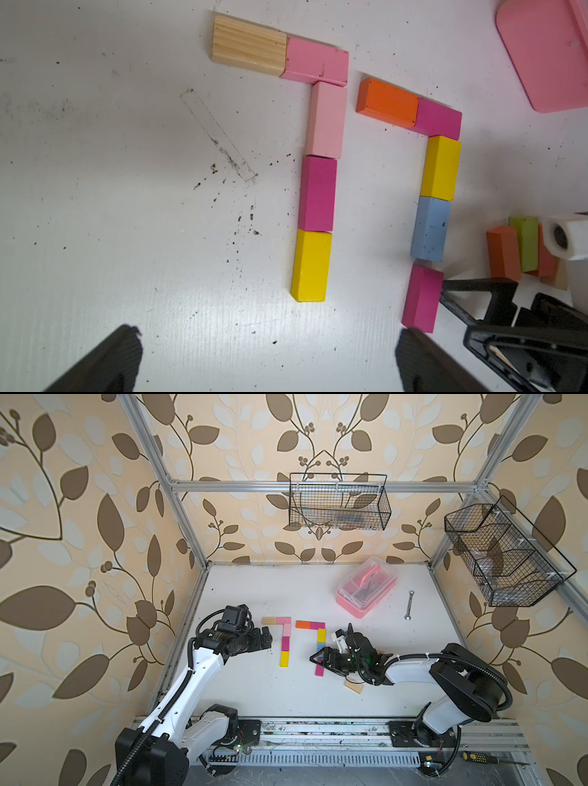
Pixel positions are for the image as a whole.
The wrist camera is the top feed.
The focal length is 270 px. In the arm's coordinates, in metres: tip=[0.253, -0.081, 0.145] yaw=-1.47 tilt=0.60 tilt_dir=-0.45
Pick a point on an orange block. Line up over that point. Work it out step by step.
Orange block: at (388, 102)
Where the gripper would land: (216, 258)
Error right in the image ≈ 0.159 m
Error up in the image ≈ 0.131 m
Image right, in the arm's axes = (cos(yaw), sin(yaw)) = (cos(-1.47), sin(-1.47)) = (0.101, -0.995)
Image up, in the arm's axes = (-sin(yaw), cos(yaw)) = (0.995, 0.101)
Move = error right · image right + error up · image up = 0.159 · (0.101, -0.995) + 0.131 · (0.995, 0.101) = (0.146, -0.145) m
Target = tip + move = (0.253, -0.081) + (0.146, -0.145) = (0.399, -0.226) m
Distance to move = √(0.146² + (-0.145)²) = 0.206 m
Lined up to begin with (within 0.02 m)? 0.206 ≥ 0.02, so no
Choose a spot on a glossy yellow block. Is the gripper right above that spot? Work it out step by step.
Glossy yellow block: at (440, 168)
Where the gripper would land: (216, 258)
Error right in the image ≈ 0.226 m
Error up in the image ≈ 0.074 m
Image right, in the arm's axes = (cos(yaw), sin(yaw)) = (cos(-1.47), sin(-1.47)) = (0.101, -0.995)
Image up, in the arm's axes = (-sin(yaw), cos(yaw)) = (0.995, 0.101)
Move = error right · image right + error up · image up = 0.226 · (0.101, -0.995) + 0.074 · (0.995, 0.101) = (0.096, -0.217) m
Target = tip + move = (0.253, -0.081) + (0.096, -0.217) = (0.349, -0.298) m
Distance to move = √(0.096² + (-0.217)²) = 0.237 m
Lined up (within 0.02 m)? 0.237 ≥ 0.02, so no
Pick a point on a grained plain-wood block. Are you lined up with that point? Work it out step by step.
Grained plain-wood block: at (248, 51)
Where the gripper would land: (216, 258)
Error right in the image ≈ 0.023 m
Error up in the image ≈ 0.157 m
Image right, in the arm's axes = (cos(yaw), sin(yaw)) = (cos(-1.47), sin(-1.47)) = (0.101, -0.995)
Image up, in the arm's axes = (-sin(yaw), cos(yaw)) = (0.995, 0.101)
Move = error right · image right + error up · image up = 0.023 · (0.101, -0.995) + 0.157 · (0.995, 0.101) = (0.159, -0.007) m
Target = tip + move = (0.253, -0.081) + (0.159, -0.007) = (0.412, -0.088) m
Distance to move = √(0.159² + (-0.007)²) = 0.159 m
Lined up (within 0.02 m)? 0.159 ≥ 0.02, so no
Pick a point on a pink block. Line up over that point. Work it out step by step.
Pink block: at (318, 62)
Where the gripper would land: (216, 258)
Error right in the image ≈ 0.085 m
Error up in the image ≈ 0.156 m
Image right, in the arm's axes = (cos(yaw), sin(yaw)) = (cos(-1.47), sin(-1.47)) = (0.101, -0.995)
Image up, in the arm's axes = (-sin(yaw), cos(yaw)) = (0.995, 0.101)
Move = error right · image right + error up · image up = 0.085 · (0.101, -0.995) + 0.156 · (0.995, 0.101) = (0.164, -0.069) m
Target = tip + move = (0.253, -0.081) + (0.164, -0.069) = (0.417, -0.150) m
Distance to move = √(0.164² + (-0.069)²) = 0.178 m
Lined up to begin with (within 0.02 m)? 0.178 ≥ 0.02, so no
